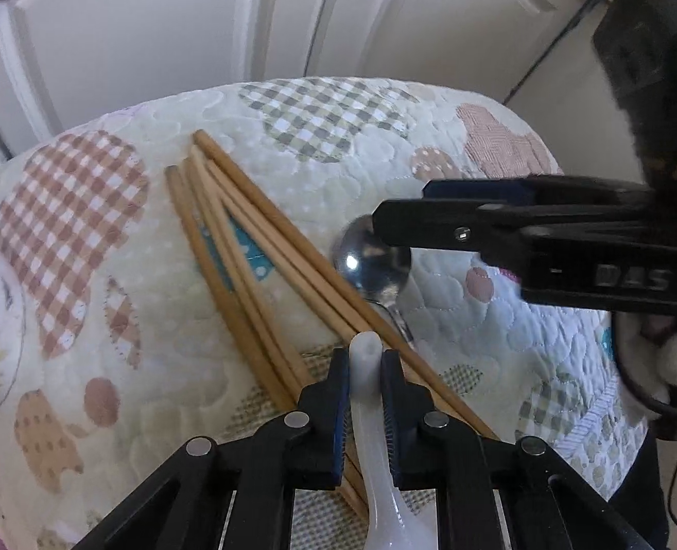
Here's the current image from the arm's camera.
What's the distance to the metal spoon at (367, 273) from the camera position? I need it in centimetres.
13.9 cm
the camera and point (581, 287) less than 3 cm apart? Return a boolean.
false
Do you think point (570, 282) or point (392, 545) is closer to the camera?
point (570, 282)
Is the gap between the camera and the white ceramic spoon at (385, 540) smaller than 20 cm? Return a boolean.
true
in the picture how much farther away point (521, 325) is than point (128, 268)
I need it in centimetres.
3.9 cm
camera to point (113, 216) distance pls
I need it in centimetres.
13.5 cm
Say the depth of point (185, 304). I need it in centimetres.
13.0 cm
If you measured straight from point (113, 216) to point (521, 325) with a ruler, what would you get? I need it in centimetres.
23.9 cm
